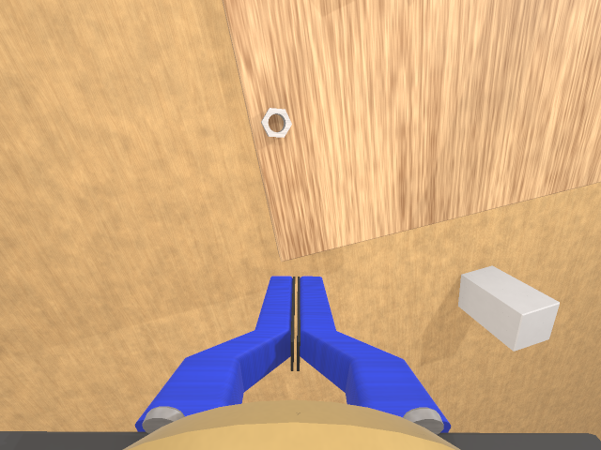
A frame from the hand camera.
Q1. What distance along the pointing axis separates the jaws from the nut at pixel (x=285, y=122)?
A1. 19.7 centimeters along the approach axis.

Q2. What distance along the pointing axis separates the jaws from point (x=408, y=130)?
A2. 23.8 centimeters along the approach axis.

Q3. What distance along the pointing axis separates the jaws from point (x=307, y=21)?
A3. 22.5 centimeters along the approach axis.

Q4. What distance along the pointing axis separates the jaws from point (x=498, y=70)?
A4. 26.6 centimeters along the approach axis.

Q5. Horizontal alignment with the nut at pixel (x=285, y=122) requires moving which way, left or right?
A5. The nut at pixel (x=285, y=122)? left.

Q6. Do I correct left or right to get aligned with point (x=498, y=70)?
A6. Should be right.

